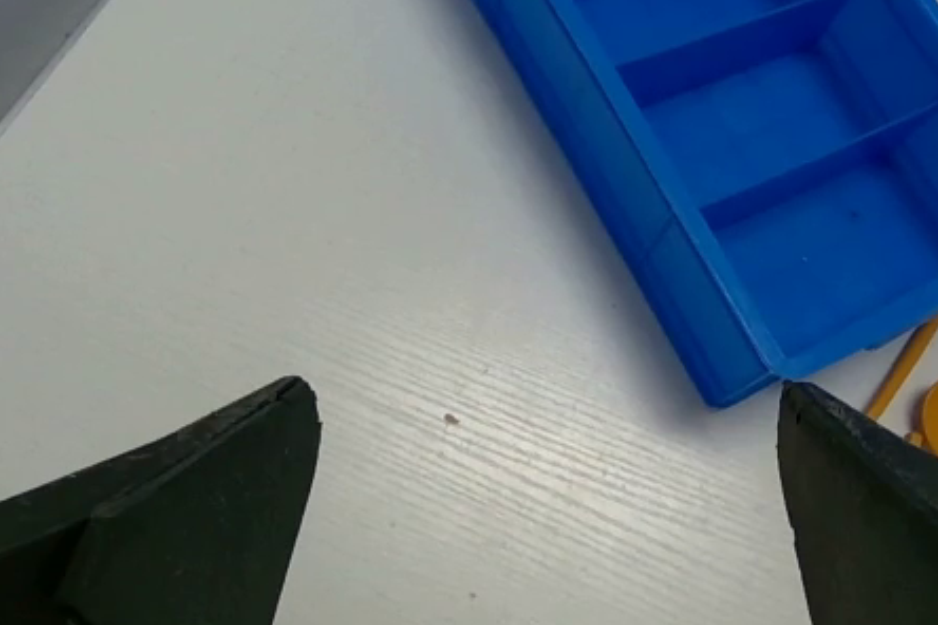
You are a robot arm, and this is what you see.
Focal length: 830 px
Query: the blue tray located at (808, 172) less than 0.7 m from the end effector fingertips
Answer yes or no.
Result: Yes.
